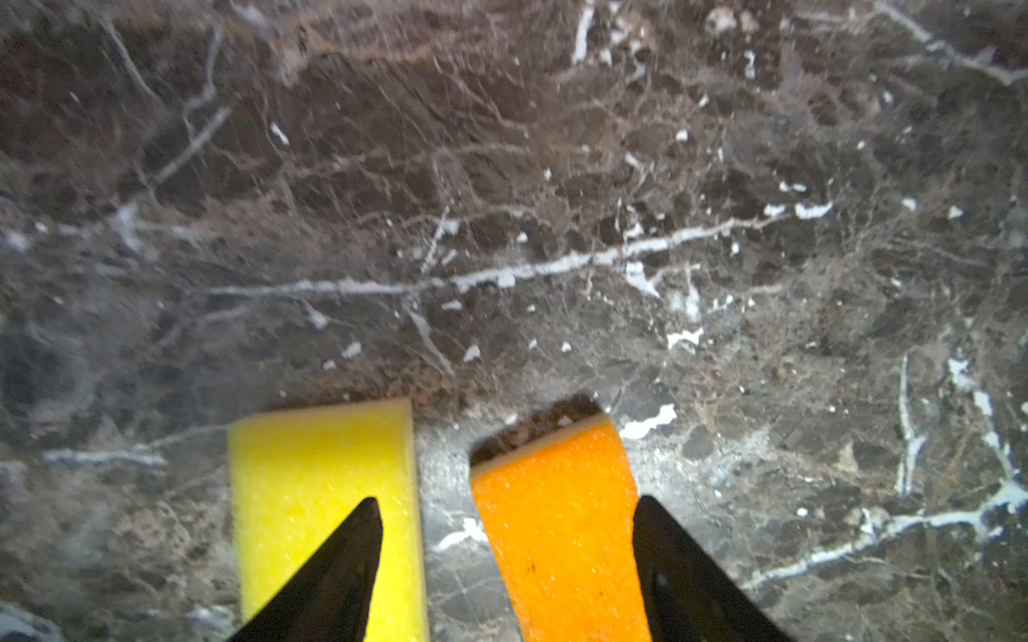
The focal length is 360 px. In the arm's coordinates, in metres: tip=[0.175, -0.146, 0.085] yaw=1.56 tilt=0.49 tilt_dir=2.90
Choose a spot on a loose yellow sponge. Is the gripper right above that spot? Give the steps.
Loose yellow sponge: at (311, 478)
Spot straight below the gripper: (479, 425)
Offset right in the image ≈ -0.069 m
Offset up in the image ≈ -0.011 m
Image right, in the arm's axes = (cos(yaw), sin(yaw)) = (cos(1.56), sin(1.56)) = (0.011, 1.000)
Image up, in the arm's axes = (-sin(yaw), cos(yaw)) = (-1.000, 0.011)
Move = offset right × image right + offset up × image up = -0.069 × (0.011, 1.000) + (-0.011) × (-1.000, 0.011) = (0.010, -0.069) m
Target = tip + move = (0.175, -0.146) + (0.010, -0.069) = (0.185, -0.215) m
Length of the move = √(0.010² + (-0.069)²) = 0.070 m
Lined up (within 0.02 m)? 0.070 ≥ 0.02, so no
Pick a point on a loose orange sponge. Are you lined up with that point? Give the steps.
Loose orange sponge: at (556, 528)
Spot straight below the gripper: (479, 425)
Offset right in the image ≈ 0.031 m
Offset up in the image ≈ -0.037 m
Image right, in the arm's axes = (cos(yaw), sin(yaw)) = (cos(1.56), sin(1.56)) = (0.011, 1.000)
Image up, in the arm's axes = (-sin(yaw), cos(yaw)) = (-1.000, 0.011)
Move = offset right × image right + offset up × image up = 0.031 × (0.011, 1.000) + (-0.037) × (-1.000, 0.011) = (0.037, 0.031) m
Target = tip + move = (0.175, -0.146) + (0.037, 0.031) = (0.212, -0.115) m
Length of the move = √(0.037² + 0.031²) = 0.048 m
Lined up (within 0.02 m)? 0.048 ≥ 0.02, so no
